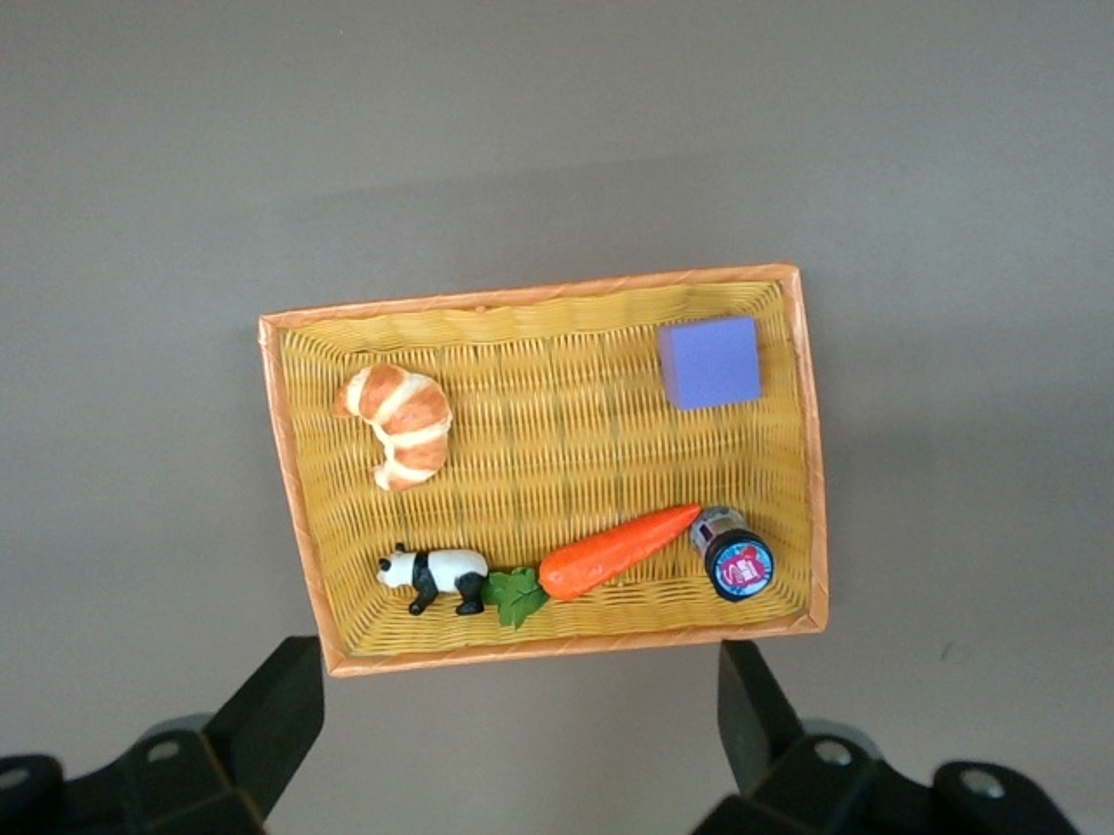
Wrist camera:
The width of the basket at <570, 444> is twenty-eight centimetres.
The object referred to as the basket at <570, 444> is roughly forty centimetres long.
